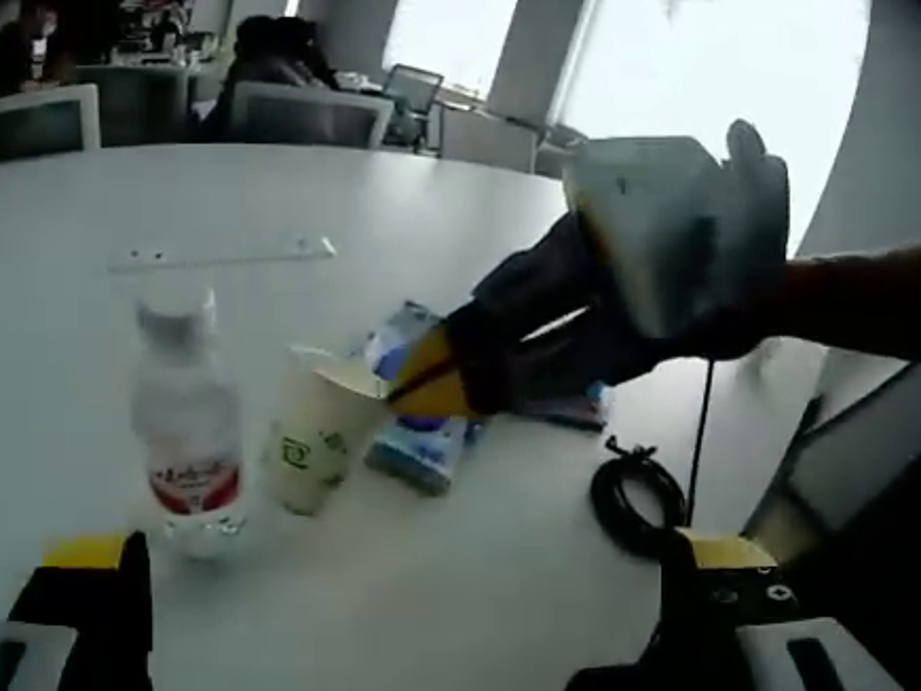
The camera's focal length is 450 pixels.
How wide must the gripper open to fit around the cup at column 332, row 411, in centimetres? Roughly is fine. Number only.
5

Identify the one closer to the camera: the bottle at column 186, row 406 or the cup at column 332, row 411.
bottle

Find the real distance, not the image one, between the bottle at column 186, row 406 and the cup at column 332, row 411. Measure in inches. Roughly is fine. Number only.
3

